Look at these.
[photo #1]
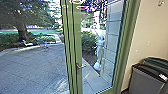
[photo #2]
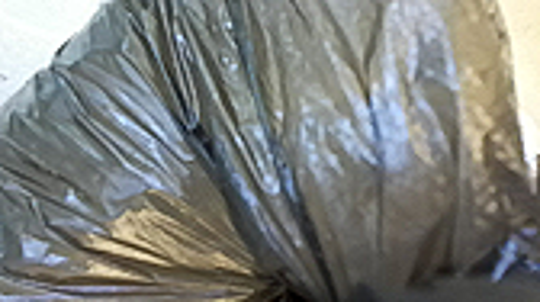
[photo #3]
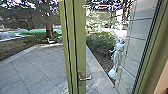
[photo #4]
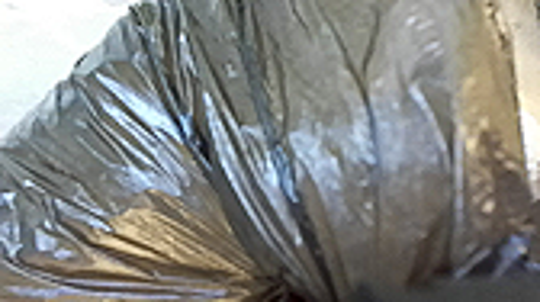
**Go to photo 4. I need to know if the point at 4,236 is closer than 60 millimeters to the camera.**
No

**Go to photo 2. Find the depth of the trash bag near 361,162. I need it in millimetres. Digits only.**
126

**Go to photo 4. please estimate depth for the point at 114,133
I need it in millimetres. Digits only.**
137

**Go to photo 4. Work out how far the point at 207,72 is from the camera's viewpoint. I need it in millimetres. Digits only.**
144

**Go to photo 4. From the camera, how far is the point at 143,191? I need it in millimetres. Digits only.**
135

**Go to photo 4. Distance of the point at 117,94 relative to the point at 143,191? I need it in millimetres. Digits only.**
48

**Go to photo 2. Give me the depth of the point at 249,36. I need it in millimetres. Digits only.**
132

